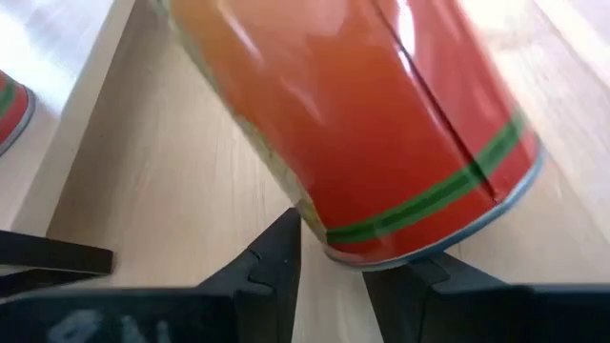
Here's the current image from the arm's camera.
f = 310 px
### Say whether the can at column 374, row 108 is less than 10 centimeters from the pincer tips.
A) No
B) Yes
B

